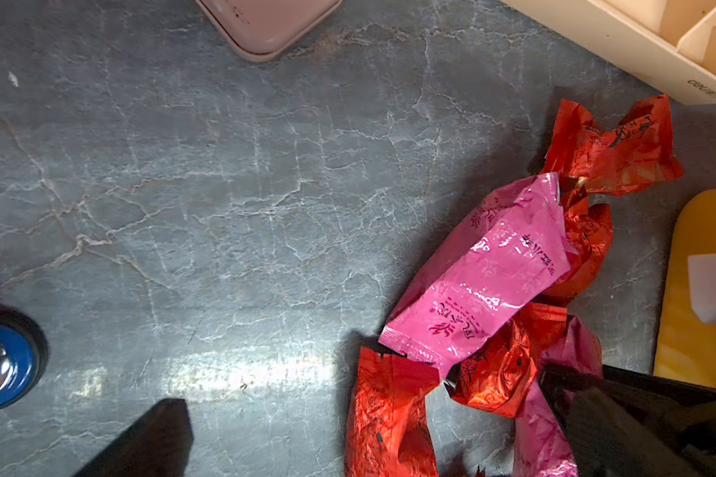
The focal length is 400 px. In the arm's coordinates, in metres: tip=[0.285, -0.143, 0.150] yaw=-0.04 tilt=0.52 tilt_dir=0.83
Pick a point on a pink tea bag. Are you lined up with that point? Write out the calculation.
Pink tea bag: at (498, 260)
Going straight down, the gripper lands at: (294, 264)
Offset right in the image ≈ 0.102 m
Offset up in the image ≈ 0.004 m
Image right, in the arm's axes = (cos(yaw), sin(yaw)) = (cos(-0.04), sin(-0.04)) = (0.999, -0.040)
Image up, in the arm's axes = (-sin(yaw), cos(yaw)) = (0.040, 0.999)
Move = offset right × image right + offset up × image up = 0.102 × (0.999, -0.040) + 0.004 × (0.040, 0.999) = (0.102, 0.000) m
Goal = tip + move = (0.285, -0.143) + (0.102, 0.000) = (0.387, -0.143) m
Length of the move = √(0.102² + 0.000²) = 0.102 m
Lined up (within 0.02 m)? 0.102 ≥ 0.02, so no
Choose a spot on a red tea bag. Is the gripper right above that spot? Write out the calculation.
Red tea bag: at (391, 461)
Going straight down, the gripper lands at: (294, 264)
Offset right in the image ≈ 0.046 m
Offset up in the image ≈ -0.098 m
Image right, in the arm's axes = (cos(yaw), sin(yaw)) = (cos(-0.04), sin(-0.04)) = (0.999, -0.040)
Image up, in the arm's axes = (-sin(yaw), cos(yaw)) = (0.040, 0.999)
Move = offset right × image right + offset up × image up = 0.046 × (0.999, -0.040) + (-0.098) × (0.040, 0.999) = (0.042, -0.100) m
Goal = tip + move = (0.285, -0.143) + (0.042, -0.100) = (0.327, -0.243) m
Length of the move = √(0.042² + (-0.100)²) = 0.108 m
Lined up (within 0.02 m)? 0.108 ≥ 0.02, so no
